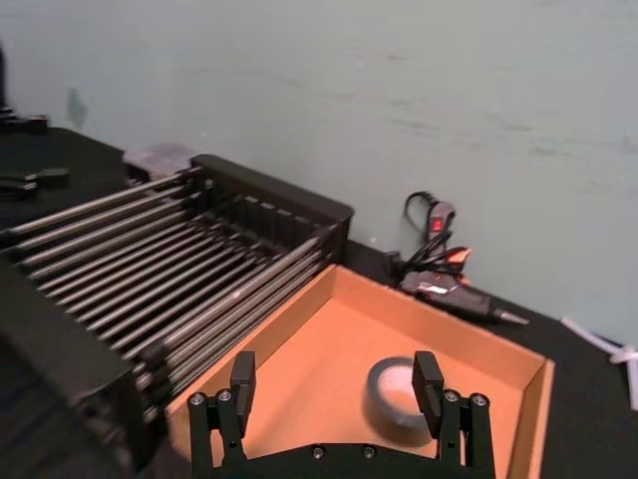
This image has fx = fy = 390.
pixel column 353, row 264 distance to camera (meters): 0.459
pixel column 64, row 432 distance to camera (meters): 0.257
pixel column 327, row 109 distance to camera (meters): 0.452
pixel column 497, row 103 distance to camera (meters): 0.351
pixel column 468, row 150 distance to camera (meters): 0.381
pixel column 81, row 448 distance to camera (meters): 0.250
